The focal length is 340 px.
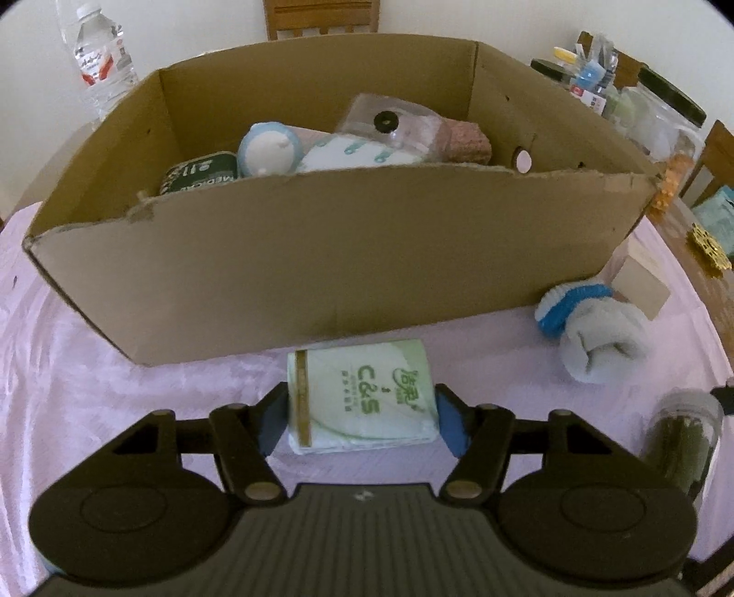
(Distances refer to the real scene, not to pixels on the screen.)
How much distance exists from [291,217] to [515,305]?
5.69 inches

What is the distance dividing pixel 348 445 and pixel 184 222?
0.101 m

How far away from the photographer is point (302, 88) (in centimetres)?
24.2

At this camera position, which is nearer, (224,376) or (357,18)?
(224,376)

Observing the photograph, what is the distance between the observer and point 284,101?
0.249 meters

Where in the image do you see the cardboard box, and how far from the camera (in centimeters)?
[321, 267], 12.0 centimeters

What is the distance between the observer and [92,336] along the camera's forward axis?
0.171m

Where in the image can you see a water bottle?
(99, 60)

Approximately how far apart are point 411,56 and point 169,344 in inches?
11.11

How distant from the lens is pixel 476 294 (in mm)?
163

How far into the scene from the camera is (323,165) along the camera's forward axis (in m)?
0.134

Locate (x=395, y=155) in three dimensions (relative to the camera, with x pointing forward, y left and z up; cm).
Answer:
(13.7, -1.4, 6.6)

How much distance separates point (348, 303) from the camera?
5.76 inches

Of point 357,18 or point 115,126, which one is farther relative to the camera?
point 357,18

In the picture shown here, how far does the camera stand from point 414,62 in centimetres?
23.7

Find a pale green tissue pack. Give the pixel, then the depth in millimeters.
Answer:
[367, 391], 136 millimeters

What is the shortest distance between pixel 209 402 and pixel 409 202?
133 millimetres

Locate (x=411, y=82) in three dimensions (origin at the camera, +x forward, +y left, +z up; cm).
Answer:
(25.4, -4.2, 20.1)

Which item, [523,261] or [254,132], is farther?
[254,132]

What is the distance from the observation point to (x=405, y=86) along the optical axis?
256mm
